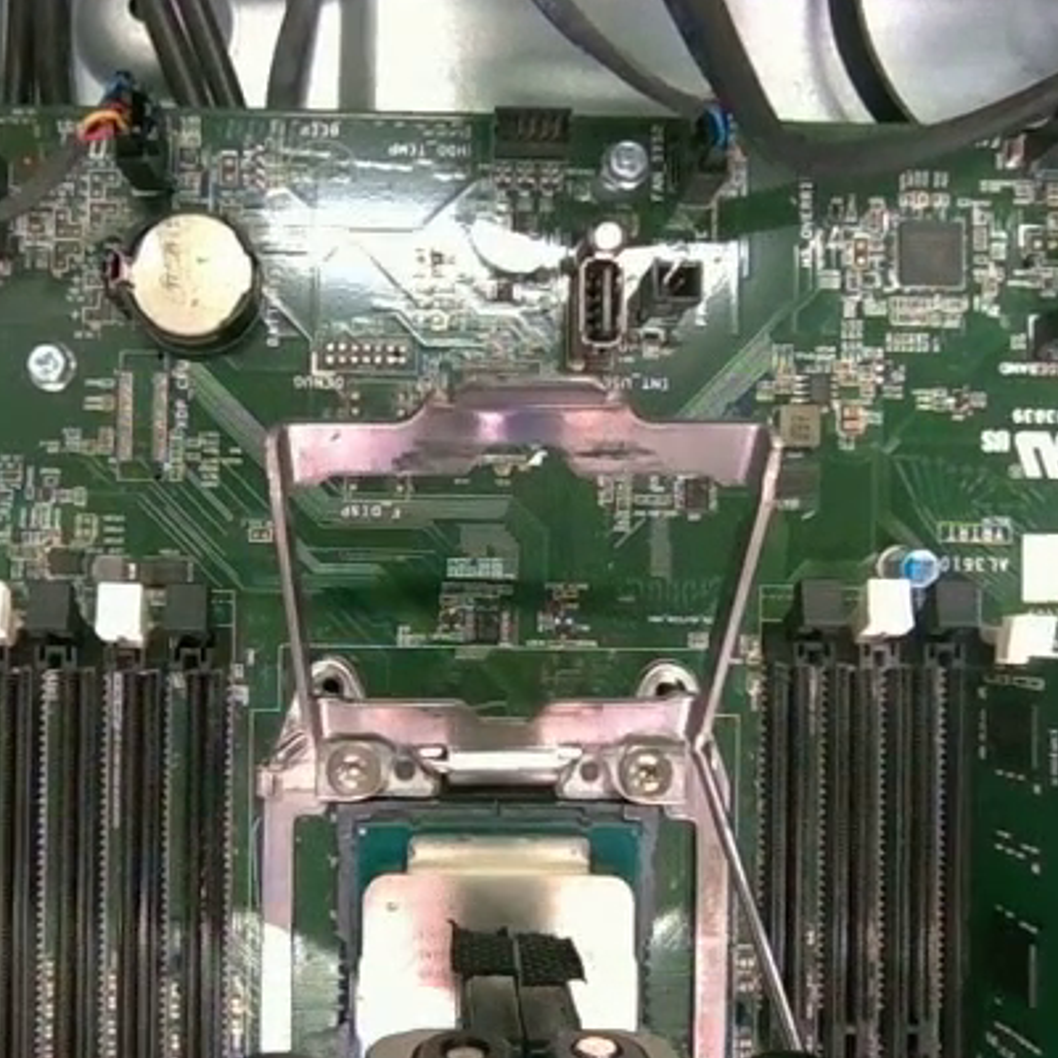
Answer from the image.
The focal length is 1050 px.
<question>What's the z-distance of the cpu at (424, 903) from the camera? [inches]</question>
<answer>That's 6.5 inches.</answer>
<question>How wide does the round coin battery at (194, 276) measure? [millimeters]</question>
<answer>I'd say 22 millimeters.</answer>
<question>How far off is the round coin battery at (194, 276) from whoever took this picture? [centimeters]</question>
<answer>Depth: 16.8 centimeters.</answer>
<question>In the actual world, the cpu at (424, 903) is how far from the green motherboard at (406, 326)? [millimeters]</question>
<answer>Straight line: 94 millimeters.</answer>
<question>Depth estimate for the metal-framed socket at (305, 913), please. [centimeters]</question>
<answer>I'd estimate 17.1 centimeters.</answer>
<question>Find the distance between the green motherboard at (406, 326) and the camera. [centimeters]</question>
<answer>17.5 centimeters or so.</answer>
